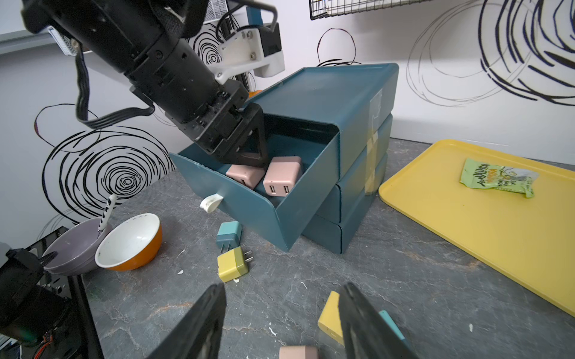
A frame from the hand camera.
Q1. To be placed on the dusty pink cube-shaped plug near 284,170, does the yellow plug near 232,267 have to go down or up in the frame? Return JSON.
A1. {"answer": "up"}

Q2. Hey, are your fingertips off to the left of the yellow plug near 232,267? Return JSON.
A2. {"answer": false}

